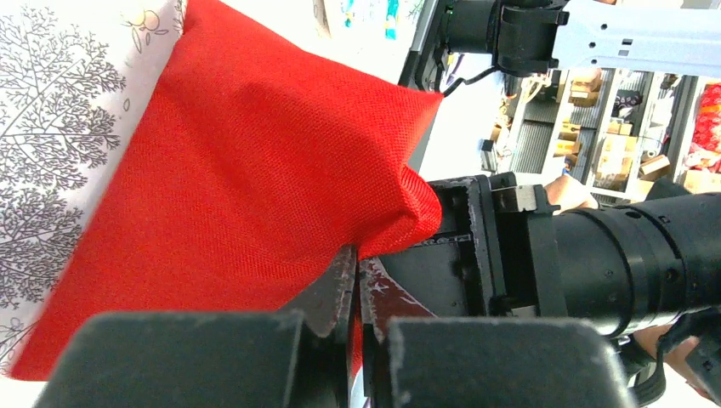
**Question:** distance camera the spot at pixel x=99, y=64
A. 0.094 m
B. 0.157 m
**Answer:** B

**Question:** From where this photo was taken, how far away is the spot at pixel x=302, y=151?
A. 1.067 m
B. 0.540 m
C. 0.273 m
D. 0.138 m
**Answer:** D

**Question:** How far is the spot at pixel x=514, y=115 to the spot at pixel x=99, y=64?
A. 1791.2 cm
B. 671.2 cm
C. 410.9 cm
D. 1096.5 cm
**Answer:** C

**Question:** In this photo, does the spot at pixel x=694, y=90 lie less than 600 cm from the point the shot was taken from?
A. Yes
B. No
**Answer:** A

